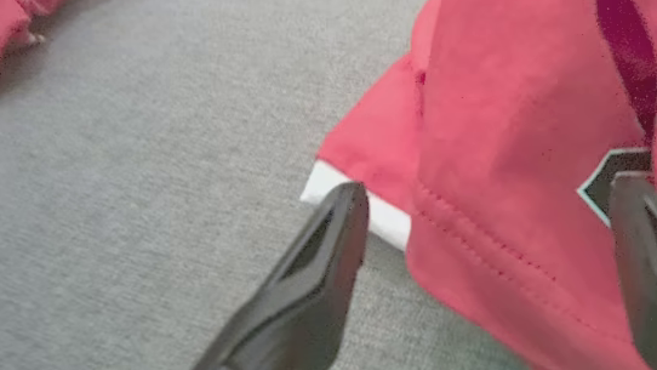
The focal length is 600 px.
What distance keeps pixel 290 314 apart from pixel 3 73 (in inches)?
9.86

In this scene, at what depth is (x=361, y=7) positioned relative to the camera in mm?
292

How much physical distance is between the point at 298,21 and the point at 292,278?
8.62 inches

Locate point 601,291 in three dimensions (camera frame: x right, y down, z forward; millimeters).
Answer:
(56, 23, 116)

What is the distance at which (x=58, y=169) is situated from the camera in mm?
229

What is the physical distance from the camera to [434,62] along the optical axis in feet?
0.44

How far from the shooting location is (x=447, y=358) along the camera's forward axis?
14.3cm

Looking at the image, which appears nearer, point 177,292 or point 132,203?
point 177,292

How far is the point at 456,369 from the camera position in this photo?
14.1 cm

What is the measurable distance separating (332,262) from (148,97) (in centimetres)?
18.0

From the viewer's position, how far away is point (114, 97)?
10.10 inches

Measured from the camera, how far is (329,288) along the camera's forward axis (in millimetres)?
87

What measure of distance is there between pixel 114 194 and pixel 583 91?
0.15m

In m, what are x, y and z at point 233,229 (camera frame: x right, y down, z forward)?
(-0.027, 0.013, 0.190)

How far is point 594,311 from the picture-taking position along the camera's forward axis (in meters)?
0.11

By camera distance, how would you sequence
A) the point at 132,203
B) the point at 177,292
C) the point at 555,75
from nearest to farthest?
the point at 555,75 → the point at 177,292 → the point at 132,203

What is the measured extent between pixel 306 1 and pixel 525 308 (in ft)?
0.75

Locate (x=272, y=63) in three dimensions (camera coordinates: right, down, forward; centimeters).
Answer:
(-2.2, -5.0, 25.7)

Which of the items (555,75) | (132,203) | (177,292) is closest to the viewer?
(555,75)

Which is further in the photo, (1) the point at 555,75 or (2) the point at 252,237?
(2) the point at 252,237

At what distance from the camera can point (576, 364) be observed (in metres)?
0.11

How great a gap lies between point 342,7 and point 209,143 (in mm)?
111
